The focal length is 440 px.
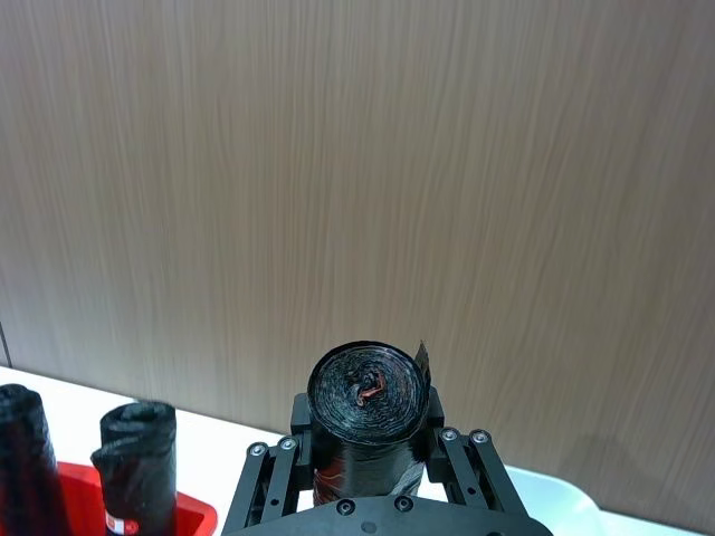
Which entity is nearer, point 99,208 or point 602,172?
point 602,172

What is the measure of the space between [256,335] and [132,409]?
17.8 centimetres

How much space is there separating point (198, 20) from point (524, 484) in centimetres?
46.4

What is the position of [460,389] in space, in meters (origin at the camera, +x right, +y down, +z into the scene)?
(0.105, 0.120, 0.435)

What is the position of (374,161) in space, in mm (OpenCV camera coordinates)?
(17, -92, 376)

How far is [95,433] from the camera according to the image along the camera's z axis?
49.8 centimetres

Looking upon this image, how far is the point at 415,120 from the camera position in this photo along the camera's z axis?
0.36m

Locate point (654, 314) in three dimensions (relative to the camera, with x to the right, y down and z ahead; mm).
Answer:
(250, 38, 364)

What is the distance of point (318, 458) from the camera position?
0.14 metres

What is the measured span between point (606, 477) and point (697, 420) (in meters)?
0.10

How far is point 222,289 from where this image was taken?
46.2cm

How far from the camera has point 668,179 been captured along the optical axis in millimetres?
327

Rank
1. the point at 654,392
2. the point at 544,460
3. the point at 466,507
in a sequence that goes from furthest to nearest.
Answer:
the point at 544,460, the point at 654,392, the point at 466,507

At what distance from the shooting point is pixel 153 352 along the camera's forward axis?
1.700 feet

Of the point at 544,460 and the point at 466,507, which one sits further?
the point at 544,460

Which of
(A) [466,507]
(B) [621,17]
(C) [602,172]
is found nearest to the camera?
(A) [466,507]

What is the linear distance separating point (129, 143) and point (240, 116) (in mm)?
125

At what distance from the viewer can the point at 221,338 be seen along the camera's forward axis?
0.49 metres

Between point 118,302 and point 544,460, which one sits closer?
point 544,460

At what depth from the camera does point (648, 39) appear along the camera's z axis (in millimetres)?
300

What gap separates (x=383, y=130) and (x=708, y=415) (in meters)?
0.38

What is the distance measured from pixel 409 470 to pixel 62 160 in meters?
0.48

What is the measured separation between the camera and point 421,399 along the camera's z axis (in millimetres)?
135
